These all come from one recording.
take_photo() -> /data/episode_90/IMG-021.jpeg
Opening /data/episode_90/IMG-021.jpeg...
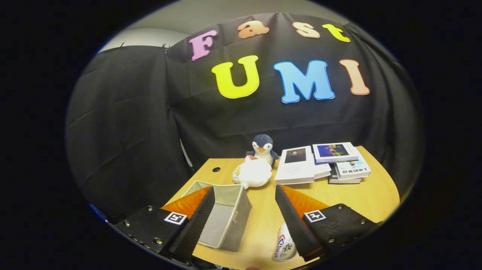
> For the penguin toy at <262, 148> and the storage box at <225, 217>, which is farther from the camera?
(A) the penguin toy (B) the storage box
A
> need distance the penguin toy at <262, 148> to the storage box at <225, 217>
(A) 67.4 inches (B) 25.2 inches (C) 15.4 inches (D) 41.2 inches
C
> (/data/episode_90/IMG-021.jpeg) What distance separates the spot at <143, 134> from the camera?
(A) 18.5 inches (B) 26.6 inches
B
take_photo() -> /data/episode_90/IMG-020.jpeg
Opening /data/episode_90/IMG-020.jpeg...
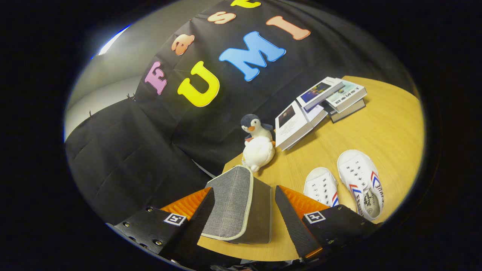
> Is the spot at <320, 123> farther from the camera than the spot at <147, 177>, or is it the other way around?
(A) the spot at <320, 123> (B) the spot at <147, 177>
B
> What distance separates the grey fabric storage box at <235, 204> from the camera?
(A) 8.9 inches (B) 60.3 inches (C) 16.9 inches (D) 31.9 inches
A
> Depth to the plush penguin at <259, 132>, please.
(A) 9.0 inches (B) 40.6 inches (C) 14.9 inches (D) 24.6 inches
D
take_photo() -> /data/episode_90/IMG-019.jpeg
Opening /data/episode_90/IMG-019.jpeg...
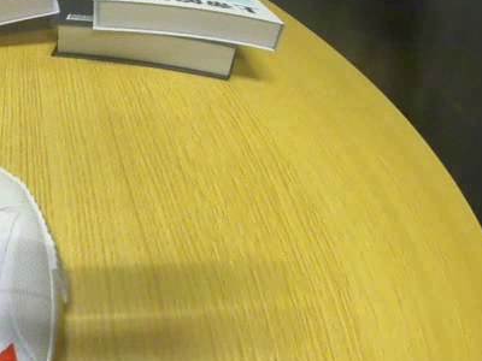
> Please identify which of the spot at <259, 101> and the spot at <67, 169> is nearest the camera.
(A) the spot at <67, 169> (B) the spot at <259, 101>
A
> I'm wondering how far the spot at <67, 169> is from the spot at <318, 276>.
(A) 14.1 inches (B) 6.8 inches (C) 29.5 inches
B
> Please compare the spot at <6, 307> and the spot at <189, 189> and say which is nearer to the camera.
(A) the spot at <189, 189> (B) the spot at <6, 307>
B
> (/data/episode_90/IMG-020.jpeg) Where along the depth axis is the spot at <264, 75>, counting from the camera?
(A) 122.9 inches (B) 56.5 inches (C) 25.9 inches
C
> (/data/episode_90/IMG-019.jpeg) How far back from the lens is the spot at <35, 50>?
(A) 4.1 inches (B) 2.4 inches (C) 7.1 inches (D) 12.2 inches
D
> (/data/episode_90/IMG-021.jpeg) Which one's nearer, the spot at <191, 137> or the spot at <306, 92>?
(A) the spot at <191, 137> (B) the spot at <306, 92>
B
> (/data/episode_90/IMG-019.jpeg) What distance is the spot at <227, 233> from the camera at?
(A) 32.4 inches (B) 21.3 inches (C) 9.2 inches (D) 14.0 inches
C
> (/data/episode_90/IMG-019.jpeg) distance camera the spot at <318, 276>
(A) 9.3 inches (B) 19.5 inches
A
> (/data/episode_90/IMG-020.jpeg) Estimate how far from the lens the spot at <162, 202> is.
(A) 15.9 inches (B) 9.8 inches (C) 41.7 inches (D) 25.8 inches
D
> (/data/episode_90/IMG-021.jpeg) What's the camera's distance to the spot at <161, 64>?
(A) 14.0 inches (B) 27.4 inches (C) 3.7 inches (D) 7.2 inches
B
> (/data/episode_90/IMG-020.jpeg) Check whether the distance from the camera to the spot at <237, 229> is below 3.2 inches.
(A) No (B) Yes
A
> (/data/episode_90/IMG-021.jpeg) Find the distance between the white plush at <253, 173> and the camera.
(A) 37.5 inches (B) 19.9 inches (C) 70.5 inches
B
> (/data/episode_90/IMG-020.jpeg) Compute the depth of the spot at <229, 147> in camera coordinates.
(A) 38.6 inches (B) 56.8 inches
A
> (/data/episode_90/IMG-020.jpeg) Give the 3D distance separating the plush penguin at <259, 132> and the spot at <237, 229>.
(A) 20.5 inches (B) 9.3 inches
A
